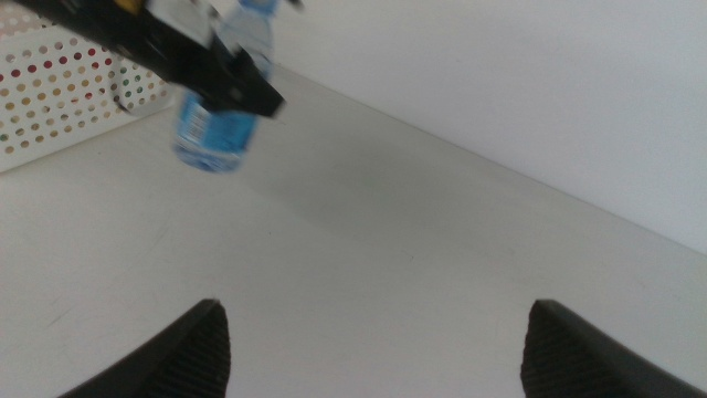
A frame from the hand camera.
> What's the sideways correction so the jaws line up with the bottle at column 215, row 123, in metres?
0.115 m left.
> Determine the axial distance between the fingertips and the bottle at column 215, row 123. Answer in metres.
0.284 m.
